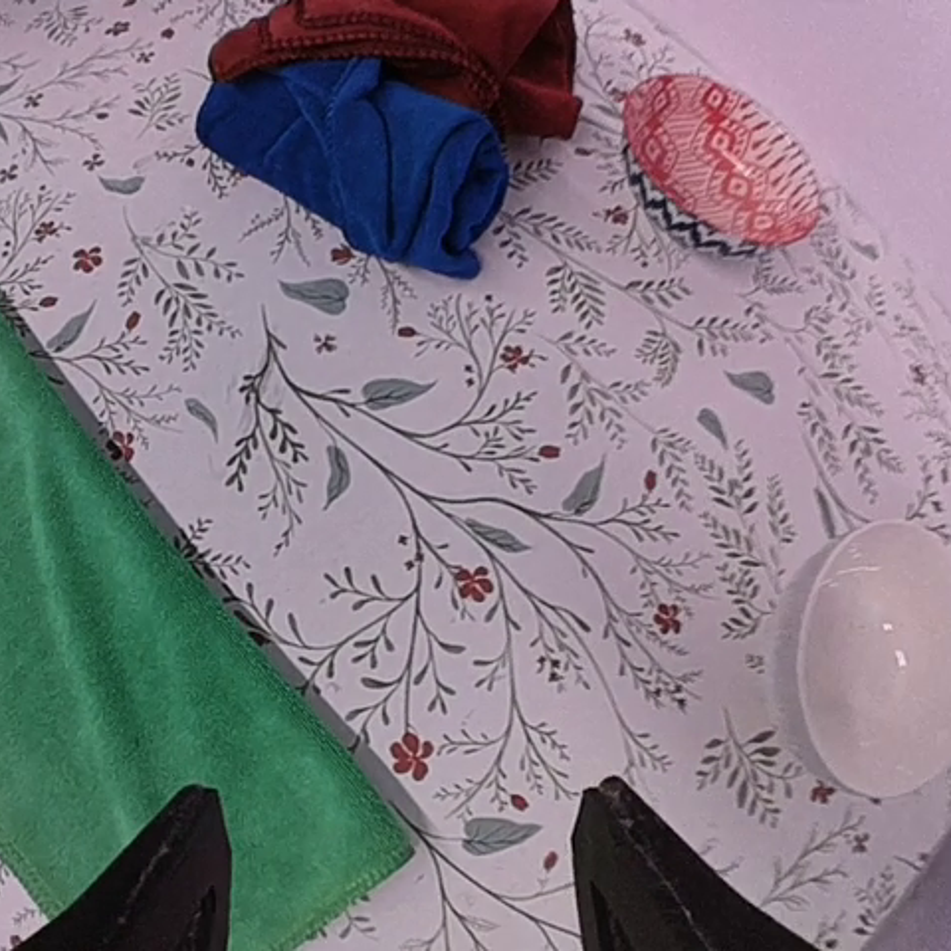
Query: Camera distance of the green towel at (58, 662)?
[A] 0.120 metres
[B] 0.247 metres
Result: [B] 0.247 metres
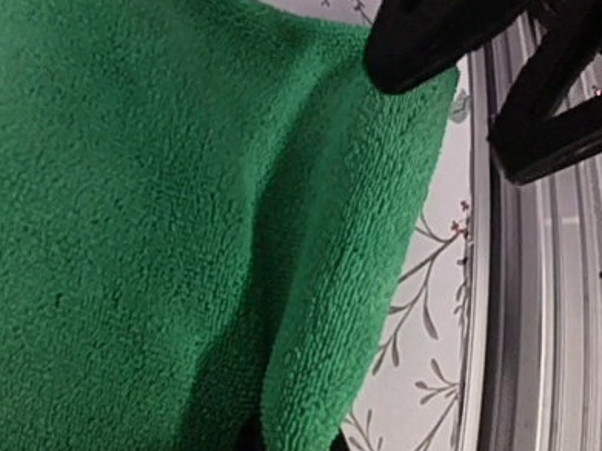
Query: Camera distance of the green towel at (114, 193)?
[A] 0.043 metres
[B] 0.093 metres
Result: [B] 0.093 metres
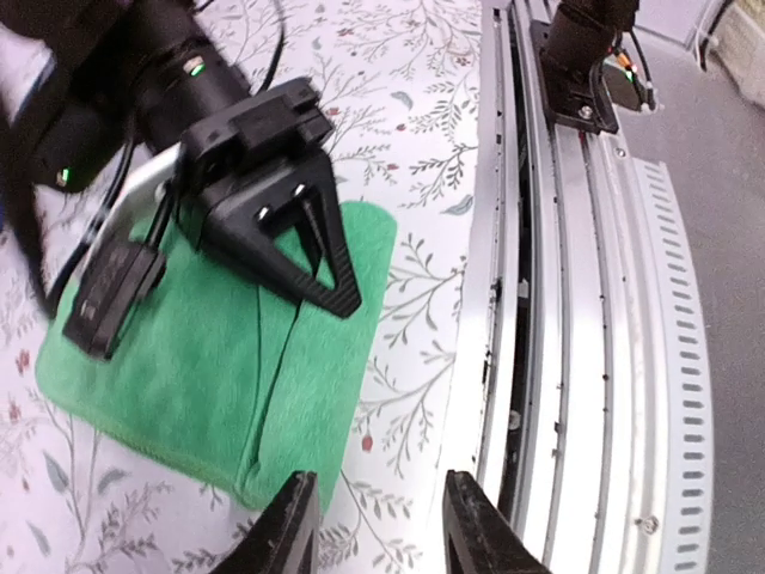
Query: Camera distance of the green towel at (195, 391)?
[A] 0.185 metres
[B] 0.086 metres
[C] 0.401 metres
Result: [A] 0.185 metres
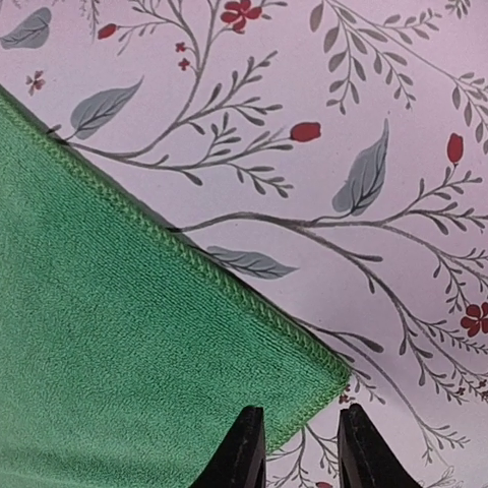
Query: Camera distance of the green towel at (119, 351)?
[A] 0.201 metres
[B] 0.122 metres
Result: [B] 0.122 metres
